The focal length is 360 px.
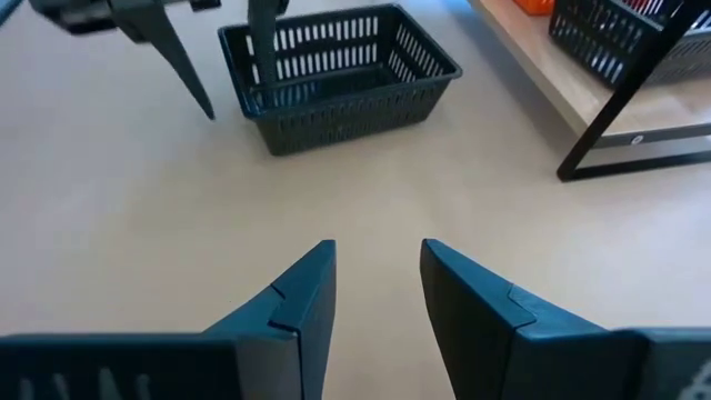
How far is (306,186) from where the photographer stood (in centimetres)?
25.5

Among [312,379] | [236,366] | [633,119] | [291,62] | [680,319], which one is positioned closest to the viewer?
[236,366]

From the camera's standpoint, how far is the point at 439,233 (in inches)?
9.22

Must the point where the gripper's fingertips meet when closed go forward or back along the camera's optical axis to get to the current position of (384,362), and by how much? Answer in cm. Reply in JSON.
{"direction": "forward", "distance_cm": 7.6}

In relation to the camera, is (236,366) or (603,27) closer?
(236,366)

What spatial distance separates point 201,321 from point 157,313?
0.026 meters

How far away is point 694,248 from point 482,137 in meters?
0.156

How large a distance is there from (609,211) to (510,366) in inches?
9.51

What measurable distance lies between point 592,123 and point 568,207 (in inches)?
2.28

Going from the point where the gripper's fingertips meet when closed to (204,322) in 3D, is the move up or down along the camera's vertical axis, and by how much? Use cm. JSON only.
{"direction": "down", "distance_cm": 4.7}

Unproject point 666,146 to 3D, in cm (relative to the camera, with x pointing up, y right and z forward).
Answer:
(4.2, 23.8, 27.5)

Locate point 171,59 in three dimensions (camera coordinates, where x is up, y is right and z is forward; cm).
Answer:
(8.8, -11.4, 22.2)

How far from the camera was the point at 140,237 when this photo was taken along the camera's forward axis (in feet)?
0.739

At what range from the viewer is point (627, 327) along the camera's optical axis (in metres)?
0.206

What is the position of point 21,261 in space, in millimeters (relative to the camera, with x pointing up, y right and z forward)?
(-36, -198, 212)

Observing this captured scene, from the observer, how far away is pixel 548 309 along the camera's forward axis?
0.219 ft

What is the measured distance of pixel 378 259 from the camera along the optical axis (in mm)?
222

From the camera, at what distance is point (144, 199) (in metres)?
0.243

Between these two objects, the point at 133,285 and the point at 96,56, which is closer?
the point at 133,285

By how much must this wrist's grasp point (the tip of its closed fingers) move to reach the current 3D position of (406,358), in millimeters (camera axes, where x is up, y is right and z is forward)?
(-62, 15, 77)

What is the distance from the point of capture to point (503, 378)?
0.209 feet

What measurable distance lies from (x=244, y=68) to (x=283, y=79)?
37mm

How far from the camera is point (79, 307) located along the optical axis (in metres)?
0.197

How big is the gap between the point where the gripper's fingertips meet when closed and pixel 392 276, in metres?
0.110

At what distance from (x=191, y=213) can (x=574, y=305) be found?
242mm

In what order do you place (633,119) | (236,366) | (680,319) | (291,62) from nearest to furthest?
(236,366) → (680,319) → (633,119) → (291,62)

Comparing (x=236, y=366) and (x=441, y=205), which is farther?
(x=441, y=205)
